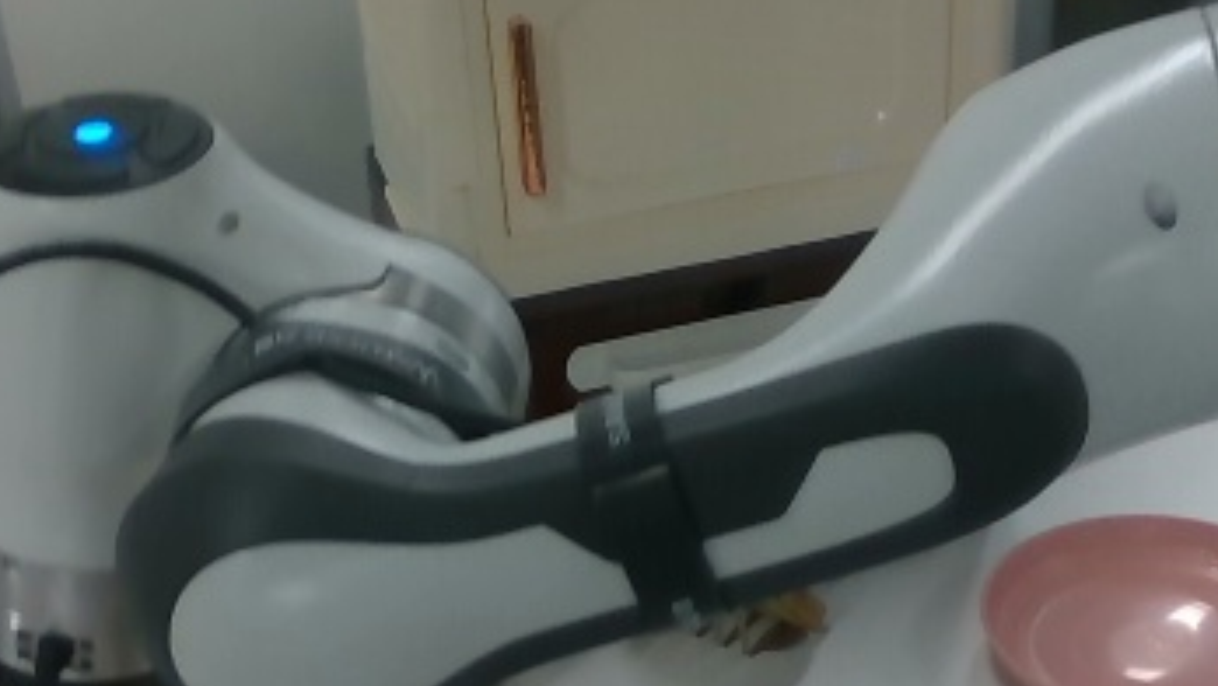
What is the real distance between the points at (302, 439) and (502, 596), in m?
0.067
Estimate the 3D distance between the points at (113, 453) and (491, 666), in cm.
14.4
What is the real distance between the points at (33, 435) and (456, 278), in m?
0.133
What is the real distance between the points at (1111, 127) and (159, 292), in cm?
26.4
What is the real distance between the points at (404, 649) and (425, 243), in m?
0.149
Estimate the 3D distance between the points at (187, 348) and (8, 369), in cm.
5.1
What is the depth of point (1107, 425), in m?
0.548
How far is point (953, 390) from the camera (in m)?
0.522
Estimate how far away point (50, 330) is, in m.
0.605
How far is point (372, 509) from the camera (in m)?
0.540
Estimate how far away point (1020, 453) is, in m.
0.534
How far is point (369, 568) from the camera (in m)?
0.541
